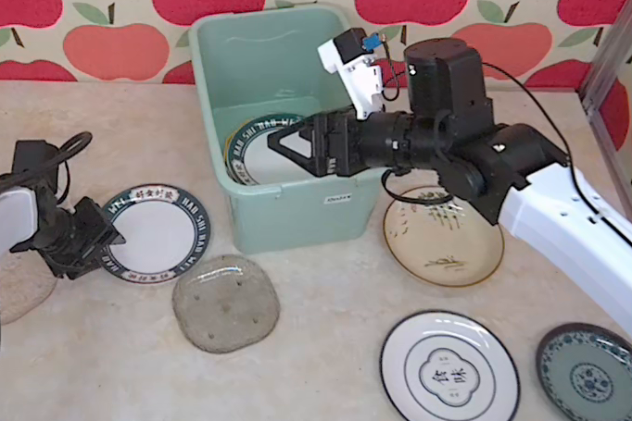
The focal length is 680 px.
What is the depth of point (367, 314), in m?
0.960
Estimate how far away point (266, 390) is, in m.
0.892
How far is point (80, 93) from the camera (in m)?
1.246
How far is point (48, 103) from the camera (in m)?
1.227
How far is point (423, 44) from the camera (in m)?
0.644
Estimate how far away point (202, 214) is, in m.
1.047
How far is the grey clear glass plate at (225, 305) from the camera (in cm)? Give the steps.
True size ≈ 15.1 cm
Edge pixels: (188, 268), (262, 342)
Size in pixels = √((262 − 188)² + (342 − 268)²) = 105 px
Distance = focal length × true size / size in pixels = 680 × 15.1 / 105 = 97.8 cm
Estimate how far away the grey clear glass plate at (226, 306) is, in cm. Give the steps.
True size ≈ 14.5 cm
Edge pixels: (190, 341), (261, 270)
Size in pixels = √((261 − 190)² + (341 − 270)²) = 100 px
Distance = focal length × true size / size in pixels = 680 × 14.5 / 100 = 98.6 cm
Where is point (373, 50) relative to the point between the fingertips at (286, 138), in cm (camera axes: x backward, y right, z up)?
6.5, 8.5, 9.0
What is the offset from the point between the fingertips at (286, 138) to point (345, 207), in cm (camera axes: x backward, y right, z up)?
-18.0, 9.6, -9.2
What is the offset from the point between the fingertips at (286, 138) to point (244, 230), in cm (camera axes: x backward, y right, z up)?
-20.8, -4.4, -12.8
